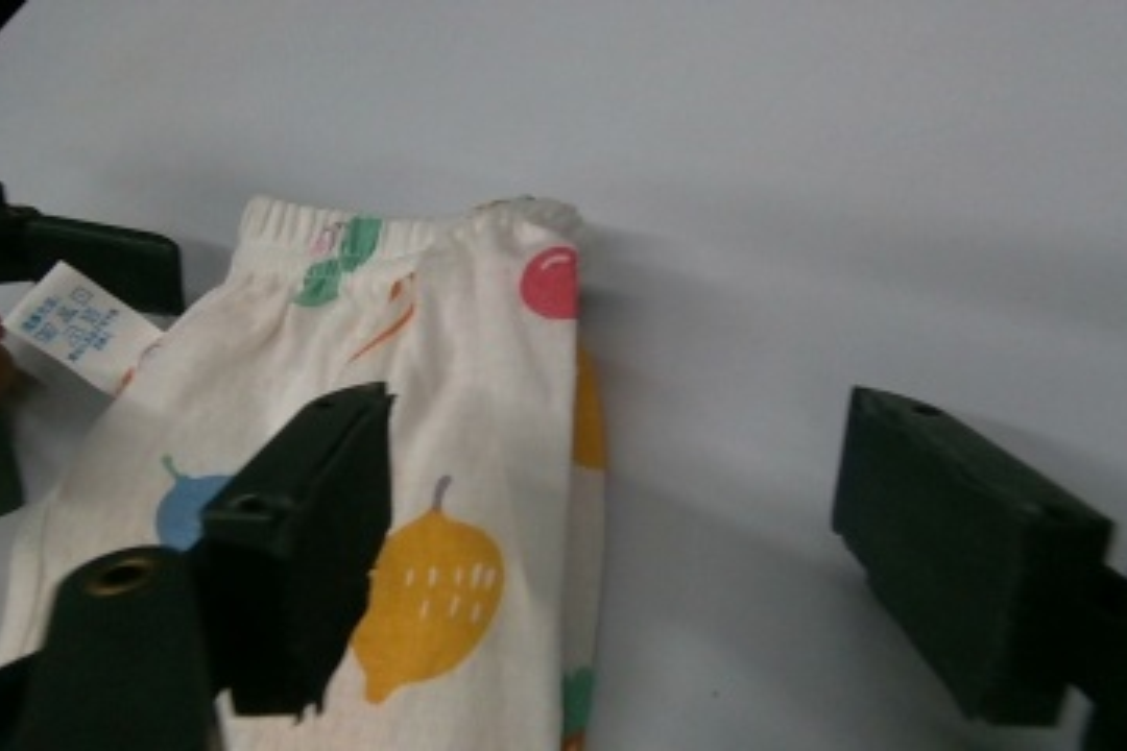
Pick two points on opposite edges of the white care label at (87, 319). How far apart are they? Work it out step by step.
Real size ≈ 2.0 cm
Edges: (60, 360), (106, 293)
Size in pixels = sqrt((106 - 60)^2 + (360 - 293)^2) = 81 px
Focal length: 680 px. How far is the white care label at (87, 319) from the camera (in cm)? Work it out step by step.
Depth = focal length * real size / size in pixels = 680 * 2.0 / 81 = 16.8 cm
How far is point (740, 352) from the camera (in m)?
0.13
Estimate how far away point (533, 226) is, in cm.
12.7
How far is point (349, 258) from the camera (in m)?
0.16
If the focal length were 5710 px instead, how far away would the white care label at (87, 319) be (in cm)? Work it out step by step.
Depth = focal length * real size / size in pixels = 5710 * 2.0 / 81 = 141.0 cm
